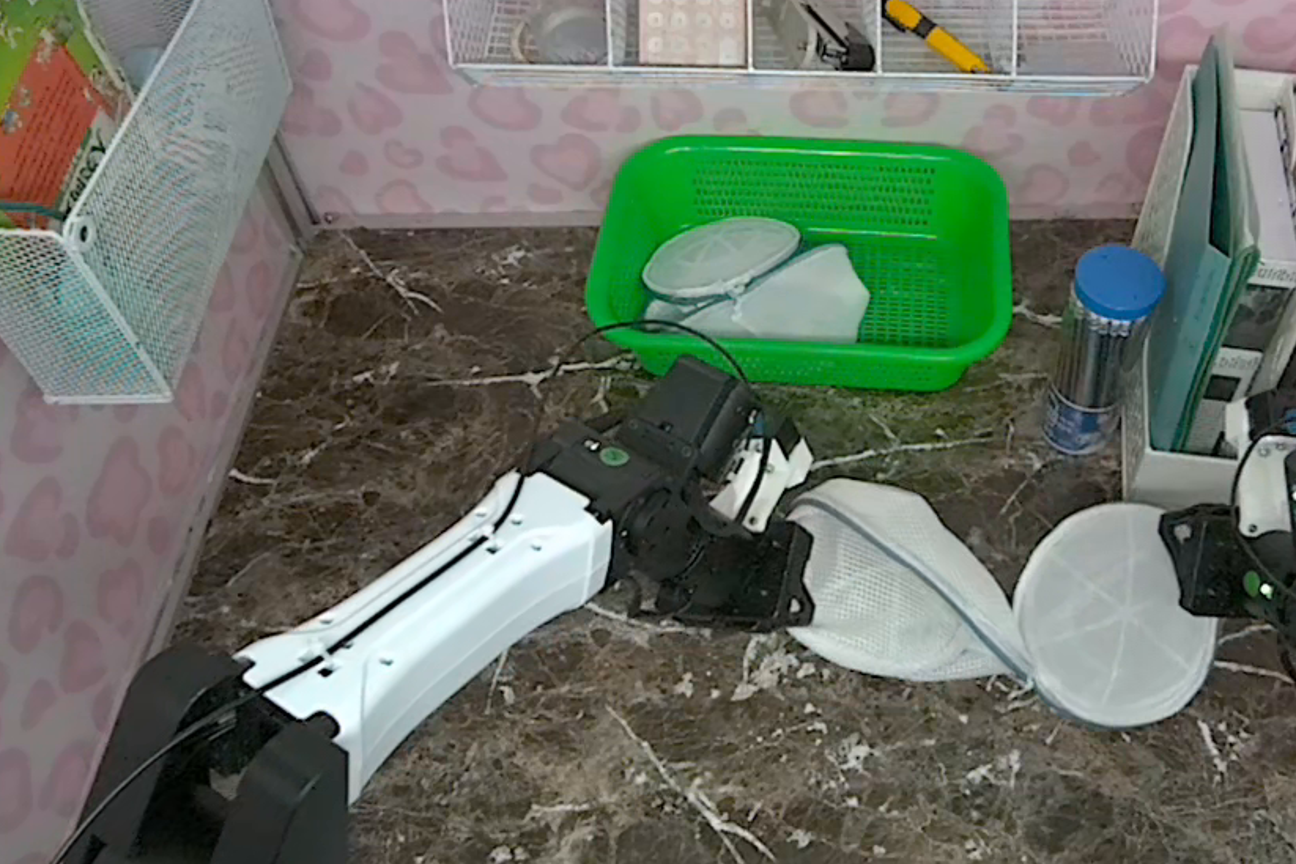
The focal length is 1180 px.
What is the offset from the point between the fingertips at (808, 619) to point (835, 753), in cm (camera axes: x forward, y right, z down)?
5.2, 2.0, 11.3
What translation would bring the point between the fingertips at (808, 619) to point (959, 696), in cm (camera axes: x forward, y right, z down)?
7.9, 11.7, 8.0
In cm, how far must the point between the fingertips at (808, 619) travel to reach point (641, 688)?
17.4
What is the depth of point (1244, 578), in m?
0.729
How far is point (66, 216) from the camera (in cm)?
69.8
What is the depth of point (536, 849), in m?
0.841
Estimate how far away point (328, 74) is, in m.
1.141
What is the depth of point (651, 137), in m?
1.188
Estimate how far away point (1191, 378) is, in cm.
87.2
